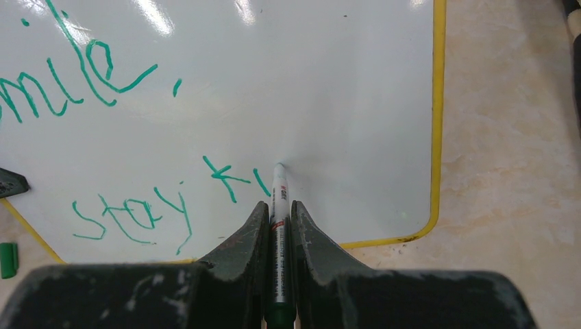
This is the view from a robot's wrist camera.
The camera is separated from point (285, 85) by 0.189 m.
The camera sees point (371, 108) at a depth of 0.196 m.
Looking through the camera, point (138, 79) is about 0.188 m away.
